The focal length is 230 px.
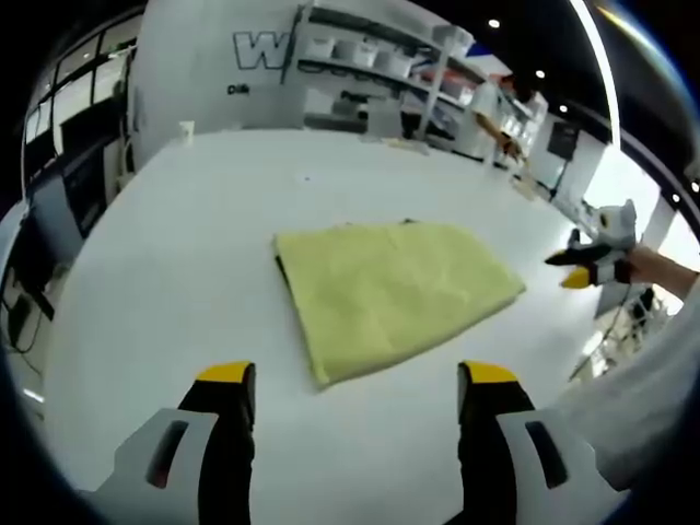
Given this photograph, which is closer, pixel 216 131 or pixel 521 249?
pixel 521 249

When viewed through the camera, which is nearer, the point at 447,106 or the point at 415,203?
the point at 415,203

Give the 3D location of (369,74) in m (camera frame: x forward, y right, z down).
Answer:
(1.975, 0.154, -2.106)

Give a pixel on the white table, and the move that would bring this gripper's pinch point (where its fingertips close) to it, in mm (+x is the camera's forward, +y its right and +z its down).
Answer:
(197, 219), offset (189, -256, -122)

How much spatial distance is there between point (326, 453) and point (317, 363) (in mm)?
82

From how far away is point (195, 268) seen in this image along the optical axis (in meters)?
0.24

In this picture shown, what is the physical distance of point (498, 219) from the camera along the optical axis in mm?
601

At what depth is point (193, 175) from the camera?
1.384 feet

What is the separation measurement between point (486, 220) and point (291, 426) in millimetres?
637

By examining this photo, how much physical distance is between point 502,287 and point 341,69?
2709 millimetres

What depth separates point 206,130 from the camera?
5.963ft

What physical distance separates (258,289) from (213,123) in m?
2.60

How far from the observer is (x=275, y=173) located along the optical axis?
48.5 centimetres

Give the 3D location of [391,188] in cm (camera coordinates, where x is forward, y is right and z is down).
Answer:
(54.7, 8.7, -18.3)

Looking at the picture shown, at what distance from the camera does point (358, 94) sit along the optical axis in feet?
7.55

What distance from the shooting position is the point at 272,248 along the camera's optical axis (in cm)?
30.4

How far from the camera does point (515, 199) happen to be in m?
0.92

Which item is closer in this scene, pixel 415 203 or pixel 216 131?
pixel 415 203

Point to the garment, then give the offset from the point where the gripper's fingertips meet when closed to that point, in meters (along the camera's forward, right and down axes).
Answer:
(394, 290), offset (0.165, 0.052, -0.016)
